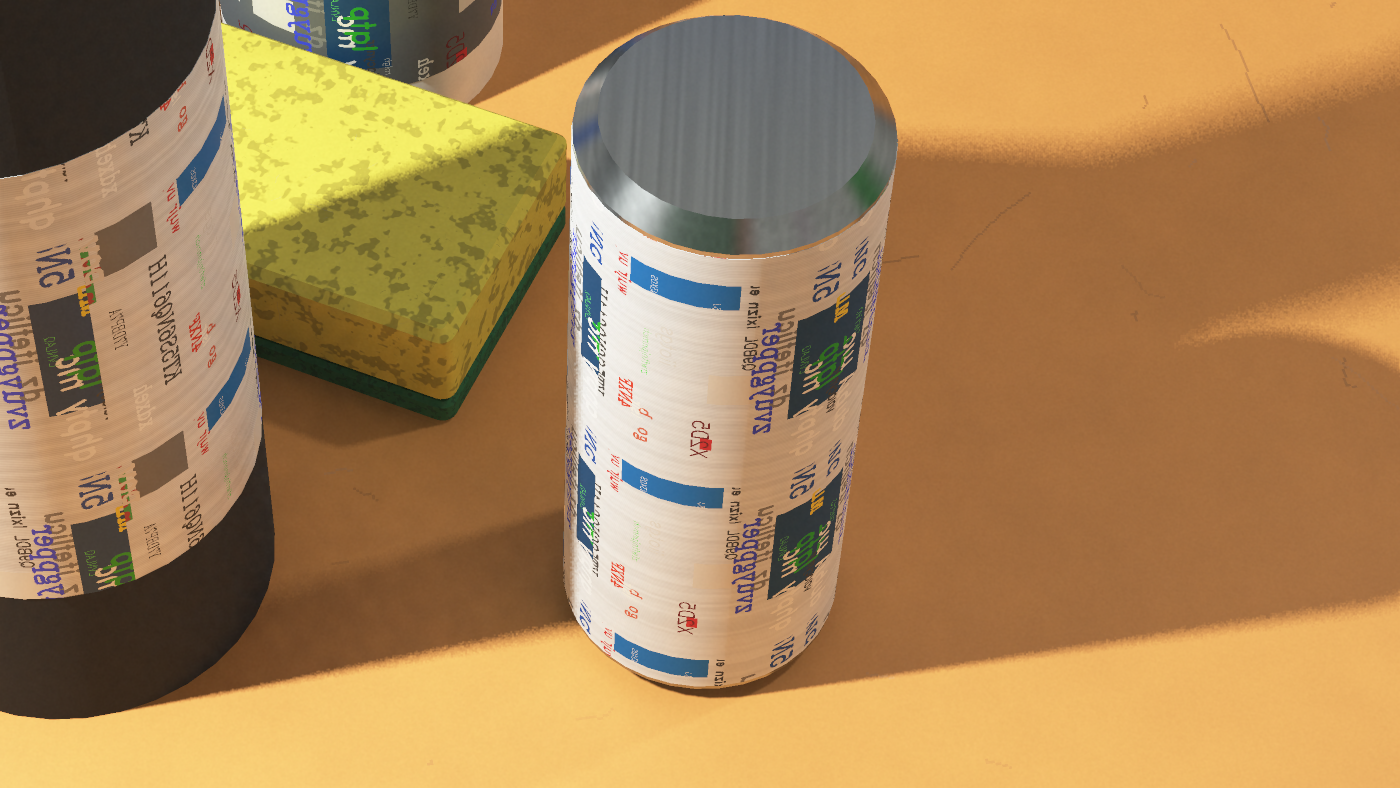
* **more distant of the point at (1158, 381) / the can at (718, 341):** the point at (1158, 381)
* **the can at (718, 341)–the point at (106, 256) distance:** 99mm
* **the point at (252, 201) to the point at (1158, 381) straight line:** 189mm
* **camera distance difference the point at (474, 76) vs the point at (150, 655):** 106mm
* **more remote of the point at (106, 256) and the point at (252, 201):** the point at (252, 201)
